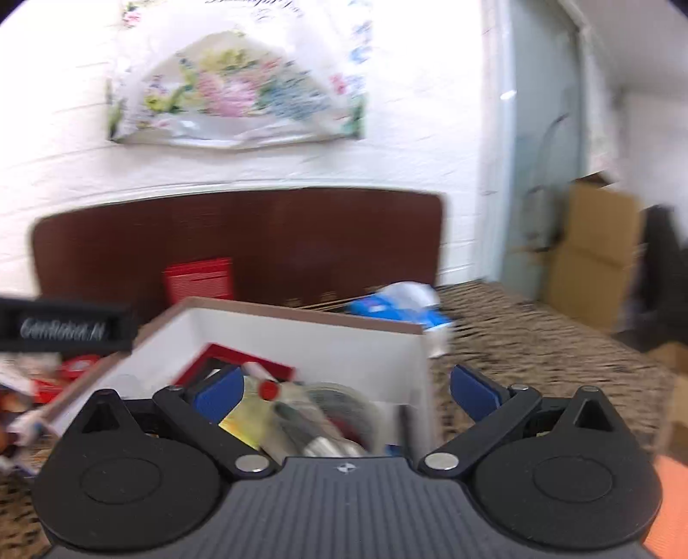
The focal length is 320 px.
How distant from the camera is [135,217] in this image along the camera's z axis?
0.372 meters

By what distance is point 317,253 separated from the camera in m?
0.540

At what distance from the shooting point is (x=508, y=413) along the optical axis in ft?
0.230

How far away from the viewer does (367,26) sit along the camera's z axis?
0.423 meters

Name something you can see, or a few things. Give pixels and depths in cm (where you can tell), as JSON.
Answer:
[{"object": "tape roll", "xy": [348, 404], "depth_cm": 22.5}, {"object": "red-capped whiteboard marker", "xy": [262, 380]}]

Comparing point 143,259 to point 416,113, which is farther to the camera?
point 416,113

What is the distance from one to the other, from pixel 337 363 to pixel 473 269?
0.606 meters

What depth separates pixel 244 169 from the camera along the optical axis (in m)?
0.456

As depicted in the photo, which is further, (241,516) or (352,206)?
(352,206)

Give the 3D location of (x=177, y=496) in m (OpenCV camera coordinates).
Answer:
(-0.030, 0.036, 0.043)

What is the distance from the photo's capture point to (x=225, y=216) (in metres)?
0.442

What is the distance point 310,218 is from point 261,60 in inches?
10.47

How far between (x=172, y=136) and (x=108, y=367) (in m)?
0.323

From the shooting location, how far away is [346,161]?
0.542m

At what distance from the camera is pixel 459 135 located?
25.98 inches

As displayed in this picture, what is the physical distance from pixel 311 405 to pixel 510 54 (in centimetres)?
101.3

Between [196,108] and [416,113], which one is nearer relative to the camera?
[196,108]

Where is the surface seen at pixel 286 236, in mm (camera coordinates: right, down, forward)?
(-99, -93, 502)
